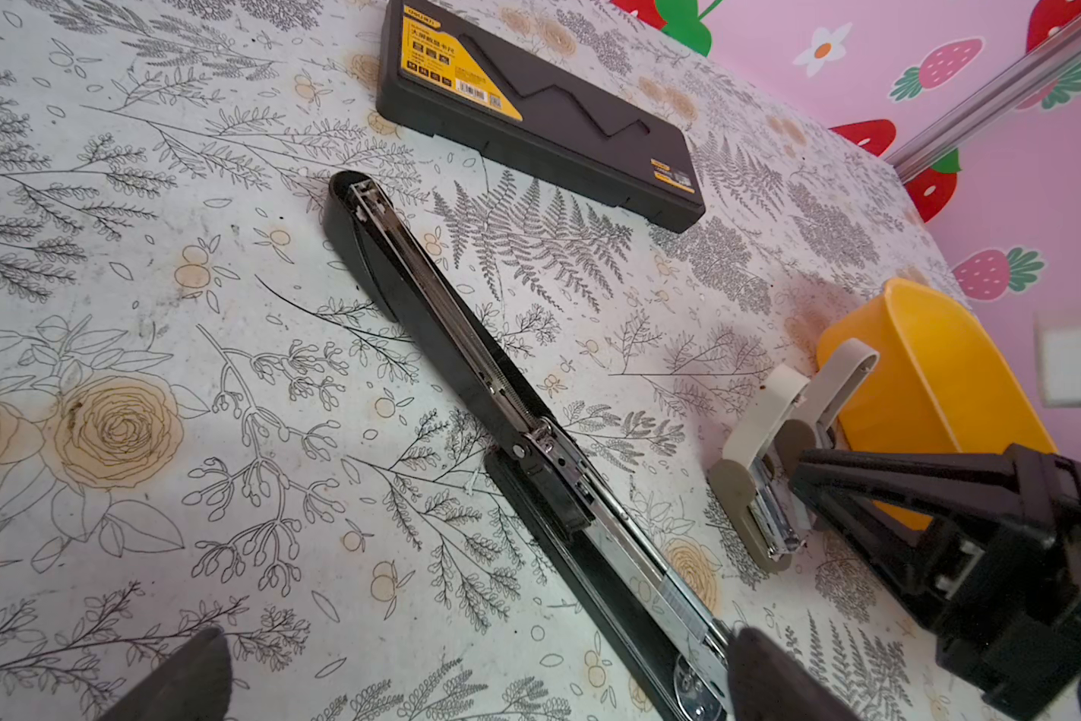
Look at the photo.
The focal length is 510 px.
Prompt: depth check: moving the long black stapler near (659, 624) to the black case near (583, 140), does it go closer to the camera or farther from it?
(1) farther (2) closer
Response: 1

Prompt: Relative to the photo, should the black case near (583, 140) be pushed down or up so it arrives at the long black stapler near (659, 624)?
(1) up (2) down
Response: 2

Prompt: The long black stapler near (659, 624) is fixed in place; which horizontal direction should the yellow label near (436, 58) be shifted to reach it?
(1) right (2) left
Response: 1

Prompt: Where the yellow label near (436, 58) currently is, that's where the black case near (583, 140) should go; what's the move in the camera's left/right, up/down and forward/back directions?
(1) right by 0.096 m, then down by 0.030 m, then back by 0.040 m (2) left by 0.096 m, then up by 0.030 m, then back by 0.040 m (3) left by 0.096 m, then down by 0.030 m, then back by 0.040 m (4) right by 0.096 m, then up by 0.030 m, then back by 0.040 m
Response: 2

